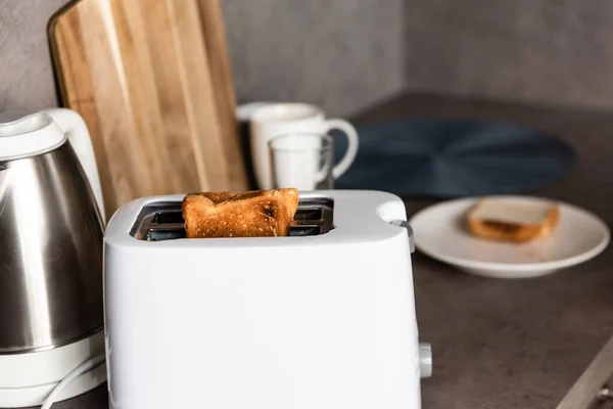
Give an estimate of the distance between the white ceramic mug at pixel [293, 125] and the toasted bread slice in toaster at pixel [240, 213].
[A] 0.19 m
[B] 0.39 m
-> [B]
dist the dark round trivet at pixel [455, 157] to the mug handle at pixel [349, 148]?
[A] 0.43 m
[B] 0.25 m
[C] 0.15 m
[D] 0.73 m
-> [B]
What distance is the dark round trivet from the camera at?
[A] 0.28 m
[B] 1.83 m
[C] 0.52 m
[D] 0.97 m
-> [B]
